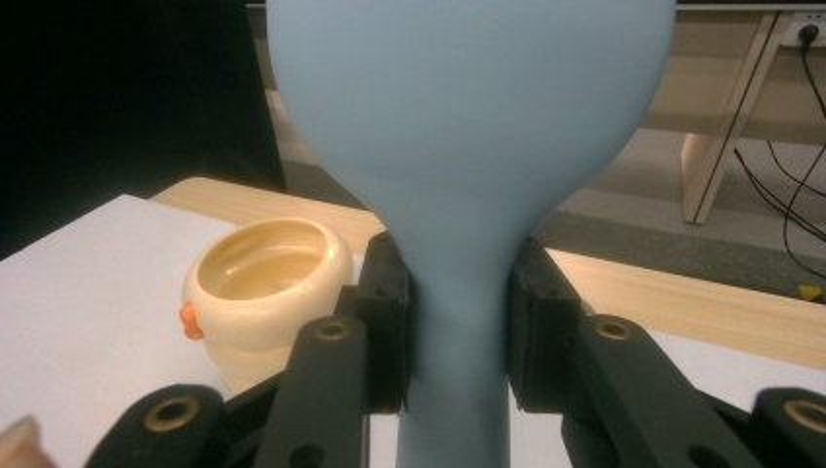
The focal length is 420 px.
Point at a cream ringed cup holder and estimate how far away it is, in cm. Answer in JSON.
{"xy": [265, 281], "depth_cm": 29.1}
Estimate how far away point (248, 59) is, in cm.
120.2
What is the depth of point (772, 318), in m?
0.337
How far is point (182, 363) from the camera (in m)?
0.320
